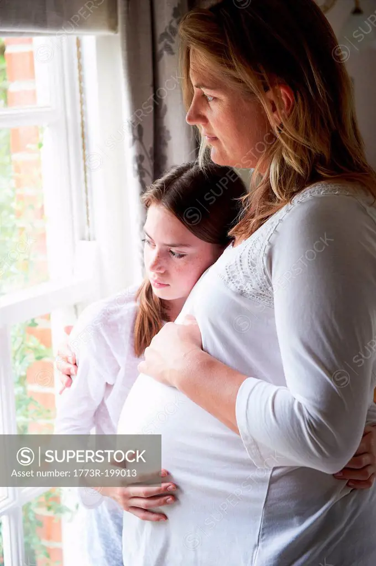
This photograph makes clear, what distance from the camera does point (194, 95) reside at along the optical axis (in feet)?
3.39

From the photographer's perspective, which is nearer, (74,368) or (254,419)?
(254,419)

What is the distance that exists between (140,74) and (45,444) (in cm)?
111

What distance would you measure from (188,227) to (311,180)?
1.49 ft

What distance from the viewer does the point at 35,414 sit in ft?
5.83

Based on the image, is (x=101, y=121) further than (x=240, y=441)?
Yes

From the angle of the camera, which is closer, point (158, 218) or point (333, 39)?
point (333, 39)

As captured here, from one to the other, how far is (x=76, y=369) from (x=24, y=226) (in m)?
0.50

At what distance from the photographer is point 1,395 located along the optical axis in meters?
1.57

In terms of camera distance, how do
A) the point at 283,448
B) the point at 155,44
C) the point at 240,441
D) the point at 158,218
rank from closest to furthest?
the point at 283,448, the point at 240,441, the point at 158,218, the point at 155,44

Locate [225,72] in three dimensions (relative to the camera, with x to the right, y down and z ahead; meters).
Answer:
(0.06, -0.35, 0.95)

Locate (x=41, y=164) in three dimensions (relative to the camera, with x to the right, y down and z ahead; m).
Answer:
(-0.44, -0.36, 1.74)

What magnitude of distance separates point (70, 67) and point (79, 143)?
0.73 feet

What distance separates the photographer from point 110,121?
1.70 metres

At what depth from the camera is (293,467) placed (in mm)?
998

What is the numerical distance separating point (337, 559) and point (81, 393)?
701 millimetres

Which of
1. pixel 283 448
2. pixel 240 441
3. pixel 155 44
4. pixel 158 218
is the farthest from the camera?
pixel 155 44

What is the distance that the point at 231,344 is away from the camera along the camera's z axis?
100 centimetres

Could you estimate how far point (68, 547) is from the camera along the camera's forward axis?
1868 millimetres

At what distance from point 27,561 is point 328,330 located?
4.57 ft

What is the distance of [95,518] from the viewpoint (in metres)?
1.50

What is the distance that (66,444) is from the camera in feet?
4.99

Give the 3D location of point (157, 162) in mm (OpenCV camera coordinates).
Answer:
(-92, -360, 1719)
